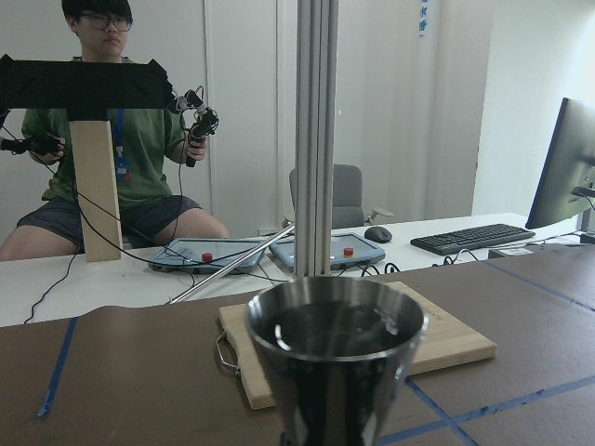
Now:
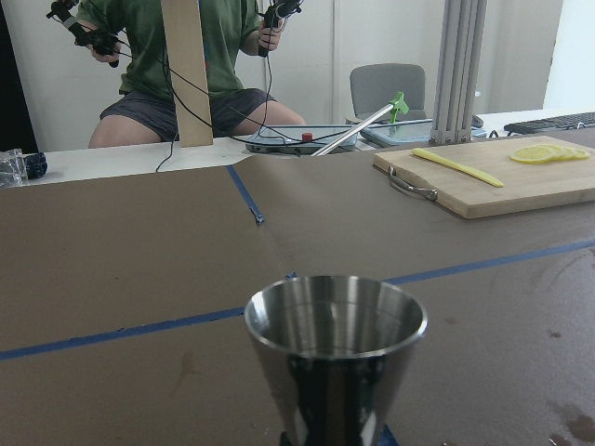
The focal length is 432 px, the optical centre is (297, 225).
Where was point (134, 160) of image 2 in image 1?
[29, 279]
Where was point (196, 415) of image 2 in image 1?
out of view
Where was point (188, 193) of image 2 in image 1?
[3, 363]
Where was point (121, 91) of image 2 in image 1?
[43, 198]
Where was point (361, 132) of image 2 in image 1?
[268, 248]
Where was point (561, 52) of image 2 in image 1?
[485, 158]
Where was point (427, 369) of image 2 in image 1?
out of view
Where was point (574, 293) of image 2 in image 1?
out of view
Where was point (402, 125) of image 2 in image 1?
hidden
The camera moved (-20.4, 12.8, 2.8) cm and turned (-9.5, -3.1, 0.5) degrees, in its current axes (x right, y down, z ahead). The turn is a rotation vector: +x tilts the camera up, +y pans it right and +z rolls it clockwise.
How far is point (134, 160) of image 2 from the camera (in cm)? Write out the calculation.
Match in image 1: (29, 279)
Lens distortion: small
Without the rotation = (29, 279) rotated by (9.5, 3.1, -0.5) degrees = (62, 209)
Parallax in x = 62 - 134 = -72 px
Pixels from centre = 62 - 297 = -235 px
Depth = (focal length · move right - pixels from centre · move ahead) / parallax = (432 · (-20.4) - (-235) · 2.8) / (-72) = (-8812.8 - (-658)) / (-72) = -8154.8 / (-72) = 113.3 cm
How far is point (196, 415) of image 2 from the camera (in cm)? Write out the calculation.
Match in image 1: out of view, so can't triangulate
Estimated depth ≈ 23.8 cm
